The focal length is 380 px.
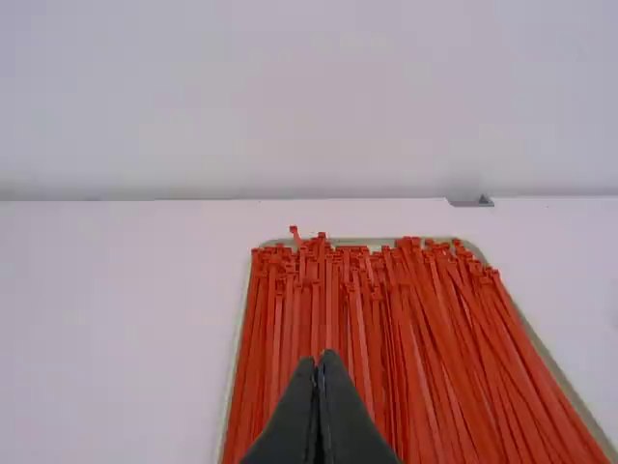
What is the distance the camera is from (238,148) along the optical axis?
0.54 m

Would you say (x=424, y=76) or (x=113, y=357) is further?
(x=424, y=76)

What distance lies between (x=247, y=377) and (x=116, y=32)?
0.44 metres

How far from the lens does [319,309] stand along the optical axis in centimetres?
35.0

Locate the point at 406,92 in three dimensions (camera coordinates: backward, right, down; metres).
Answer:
(-0.512, 0.121, -0.195)

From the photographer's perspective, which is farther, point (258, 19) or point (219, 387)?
point (258, 19)

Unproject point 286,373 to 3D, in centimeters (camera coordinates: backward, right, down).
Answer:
(-29.2, -2.4, 10.7)

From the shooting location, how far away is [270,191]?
0.58 metres

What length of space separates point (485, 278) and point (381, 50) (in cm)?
31.1

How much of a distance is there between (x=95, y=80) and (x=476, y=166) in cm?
54.8

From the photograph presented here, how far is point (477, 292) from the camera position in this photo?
0.38m

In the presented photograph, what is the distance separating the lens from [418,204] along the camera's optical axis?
55.2 centimetres

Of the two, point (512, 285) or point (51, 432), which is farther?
point (512, 285)

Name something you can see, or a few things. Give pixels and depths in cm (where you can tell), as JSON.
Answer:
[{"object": "tray", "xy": [550, 363], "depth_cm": 31.1}, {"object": "cable ties", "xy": [406, 328]}]

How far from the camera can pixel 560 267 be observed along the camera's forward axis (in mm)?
429

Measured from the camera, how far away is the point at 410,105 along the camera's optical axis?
52.2cm

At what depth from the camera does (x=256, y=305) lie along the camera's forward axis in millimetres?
360

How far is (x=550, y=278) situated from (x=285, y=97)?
39.2cm
